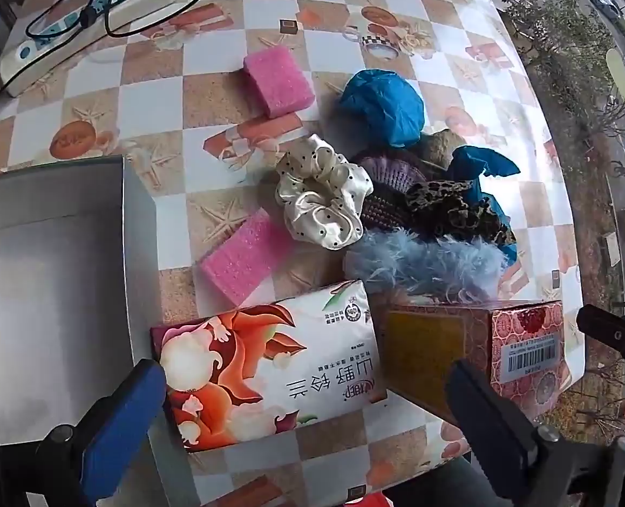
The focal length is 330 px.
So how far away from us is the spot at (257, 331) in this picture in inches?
roughly 8.1in
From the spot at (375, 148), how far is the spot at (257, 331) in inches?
roughly 7.1in
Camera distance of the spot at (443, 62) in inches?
roughly 14.3in
